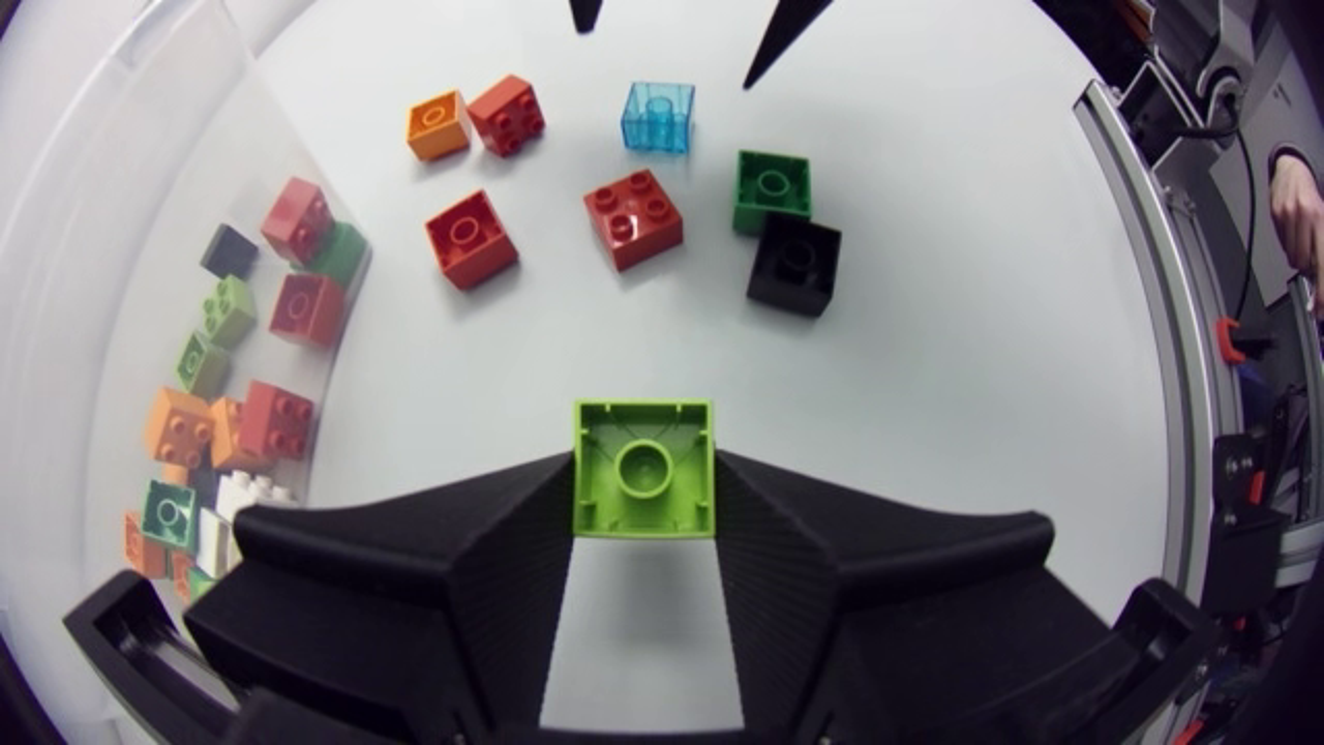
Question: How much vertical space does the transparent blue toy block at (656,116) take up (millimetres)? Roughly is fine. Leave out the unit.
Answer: 22

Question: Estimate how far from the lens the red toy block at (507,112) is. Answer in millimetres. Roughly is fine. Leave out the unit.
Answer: 209

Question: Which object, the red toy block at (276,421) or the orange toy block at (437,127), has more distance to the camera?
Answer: orange toy block

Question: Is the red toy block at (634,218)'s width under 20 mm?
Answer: no

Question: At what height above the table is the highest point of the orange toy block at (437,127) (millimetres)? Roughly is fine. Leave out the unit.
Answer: 23

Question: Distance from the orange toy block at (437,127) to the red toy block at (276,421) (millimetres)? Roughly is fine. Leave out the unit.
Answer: 167

